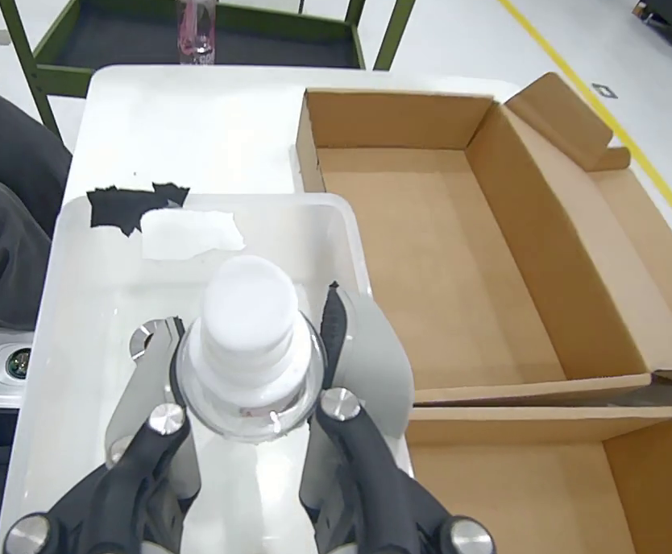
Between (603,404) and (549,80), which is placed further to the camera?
(549,80)

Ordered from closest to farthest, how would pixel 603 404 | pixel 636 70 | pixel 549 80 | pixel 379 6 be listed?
1. pixel 603 404
2. pixel 549 80
3. pixel 379 6
4. pixel 636 70

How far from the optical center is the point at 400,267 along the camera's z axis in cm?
38.5

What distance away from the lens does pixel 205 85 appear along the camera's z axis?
48.9 centimetres

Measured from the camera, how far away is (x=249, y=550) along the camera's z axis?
0.23 metres

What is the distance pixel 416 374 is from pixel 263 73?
1.424ft

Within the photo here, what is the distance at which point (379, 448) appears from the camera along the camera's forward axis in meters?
0.08

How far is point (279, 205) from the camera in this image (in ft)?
0.90

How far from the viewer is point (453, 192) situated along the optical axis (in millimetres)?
460

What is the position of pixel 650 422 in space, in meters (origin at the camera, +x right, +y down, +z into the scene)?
(0.221, 0.102, 0.285)

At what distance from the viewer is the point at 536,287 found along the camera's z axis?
394mm

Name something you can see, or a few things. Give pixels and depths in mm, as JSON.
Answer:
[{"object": "tray", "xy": [42, 362], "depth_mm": 174}]

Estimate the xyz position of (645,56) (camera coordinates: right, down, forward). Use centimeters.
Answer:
(194.7, -139.0, 273.0)

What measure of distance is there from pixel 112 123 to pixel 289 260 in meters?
0.29

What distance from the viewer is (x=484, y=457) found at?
299mm

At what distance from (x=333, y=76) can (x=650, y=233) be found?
44.7 centimetres

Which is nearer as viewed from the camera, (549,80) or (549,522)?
(549,522)

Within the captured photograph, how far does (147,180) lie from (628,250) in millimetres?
545
